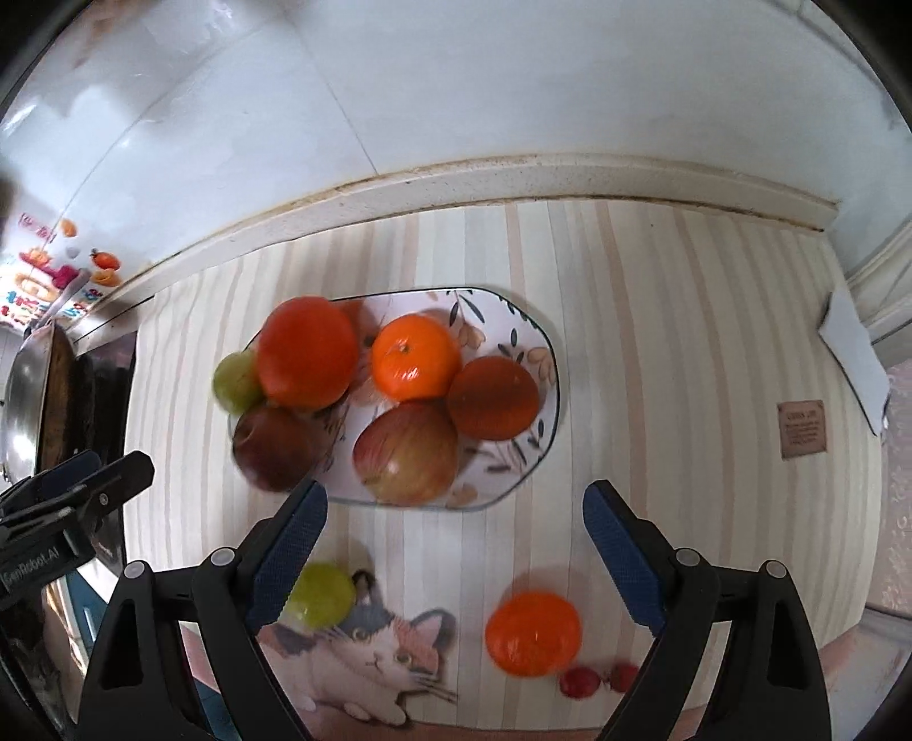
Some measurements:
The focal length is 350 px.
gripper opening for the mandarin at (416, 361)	58 mm
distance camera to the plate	258 mm
